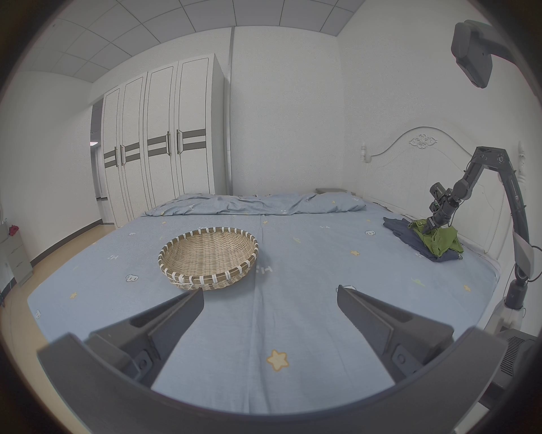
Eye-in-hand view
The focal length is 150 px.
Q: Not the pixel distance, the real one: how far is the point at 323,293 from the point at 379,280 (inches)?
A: about 7.1 inches
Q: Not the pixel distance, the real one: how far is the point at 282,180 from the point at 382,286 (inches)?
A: about 67.8 inches
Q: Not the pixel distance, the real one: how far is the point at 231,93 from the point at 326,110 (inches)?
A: about 49.2 inches
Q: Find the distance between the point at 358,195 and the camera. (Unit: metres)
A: about 1.474 metres
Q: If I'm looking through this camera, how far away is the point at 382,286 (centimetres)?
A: about 31.1 centimetres
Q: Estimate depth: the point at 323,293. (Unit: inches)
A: about 12.7 inches
